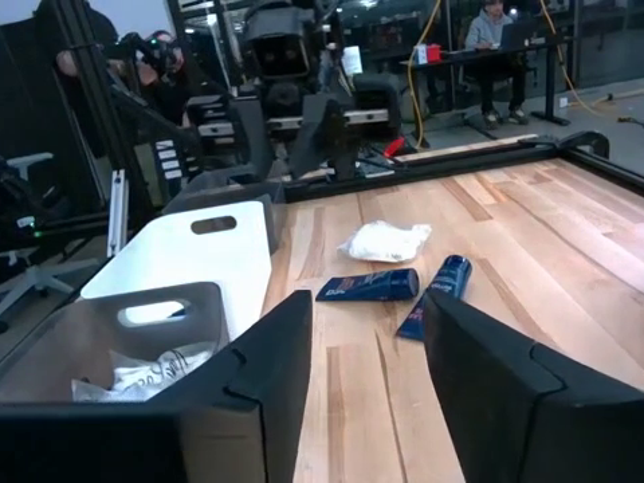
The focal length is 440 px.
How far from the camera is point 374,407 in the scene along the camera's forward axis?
0.31 meters

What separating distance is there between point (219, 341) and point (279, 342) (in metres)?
0.27

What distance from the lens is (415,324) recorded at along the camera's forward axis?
14.72 inches

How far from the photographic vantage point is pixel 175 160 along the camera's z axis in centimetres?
197.4

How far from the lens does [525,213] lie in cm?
55.0

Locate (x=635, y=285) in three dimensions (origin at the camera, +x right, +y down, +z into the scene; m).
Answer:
(0.277, 0.039, 0.375)

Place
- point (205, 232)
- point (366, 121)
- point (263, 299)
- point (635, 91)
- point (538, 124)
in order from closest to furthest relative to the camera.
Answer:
point (366, 121) < point (263, 299) < point (205, 232) < point (538, 124) < point (635, 91)

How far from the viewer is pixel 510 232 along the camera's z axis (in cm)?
51.1

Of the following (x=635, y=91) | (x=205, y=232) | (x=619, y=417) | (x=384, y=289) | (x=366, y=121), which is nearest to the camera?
(x=619, y=417)

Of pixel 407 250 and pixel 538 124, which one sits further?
pixel 538 124

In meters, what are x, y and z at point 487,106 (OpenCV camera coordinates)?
(1.513, -1.229, 3.937)

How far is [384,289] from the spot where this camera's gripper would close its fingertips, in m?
0.32

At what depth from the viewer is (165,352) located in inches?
14.03

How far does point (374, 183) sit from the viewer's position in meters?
0.75

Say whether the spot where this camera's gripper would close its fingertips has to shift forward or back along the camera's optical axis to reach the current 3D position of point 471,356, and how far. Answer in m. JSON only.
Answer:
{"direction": "back", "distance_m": 0.030}

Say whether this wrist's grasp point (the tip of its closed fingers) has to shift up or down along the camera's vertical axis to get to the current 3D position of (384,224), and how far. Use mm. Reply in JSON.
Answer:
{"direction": "up", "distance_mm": 39}

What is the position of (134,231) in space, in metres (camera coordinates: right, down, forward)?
(-0.320, -0.017, 0.760)

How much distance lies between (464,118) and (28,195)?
394.8cm

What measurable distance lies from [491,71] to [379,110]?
4026mm

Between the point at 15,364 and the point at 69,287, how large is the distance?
9.521 feet

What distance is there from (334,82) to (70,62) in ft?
1.77

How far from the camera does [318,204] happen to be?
73.4cm

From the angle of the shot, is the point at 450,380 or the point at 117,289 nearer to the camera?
the point at 450,380

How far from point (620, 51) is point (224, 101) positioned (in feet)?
16.85

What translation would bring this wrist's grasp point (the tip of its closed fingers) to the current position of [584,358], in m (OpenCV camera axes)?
(0.176, 0.066, 0.200)

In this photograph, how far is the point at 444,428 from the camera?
279 mm
